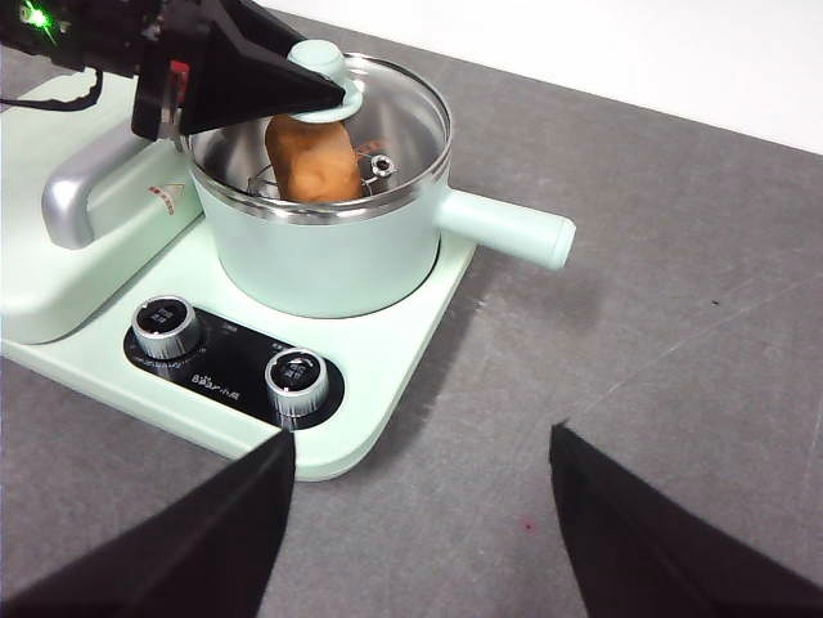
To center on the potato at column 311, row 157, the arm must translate left.
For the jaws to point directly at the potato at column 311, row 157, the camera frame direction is up.
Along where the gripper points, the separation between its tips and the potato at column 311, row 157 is 24.9 centimeters.
